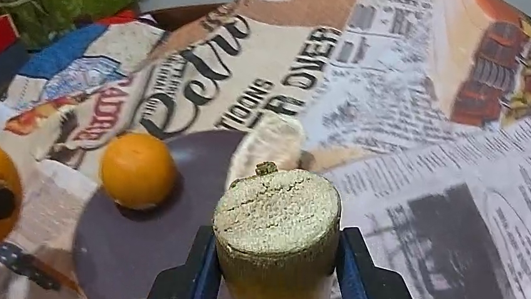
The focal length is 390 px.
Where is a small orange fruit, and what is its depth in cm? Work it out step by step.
Pixel: (138, 172)
Endpoints: (139, 133), (139, 209)
Apparent span = 209 - 133 = 76 px
Real span ≈ 6.1 cm
Depth = focal length * real span / apparent span = 390 * 6.1 / 76 = 31.3 cm
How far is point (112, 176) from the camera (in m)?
0.287
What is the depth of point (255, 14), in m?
0.553
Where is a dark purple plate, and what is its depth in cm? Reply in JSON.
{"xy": [121, 248], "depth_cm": 28.0}
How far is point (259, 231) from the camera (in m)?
0.100
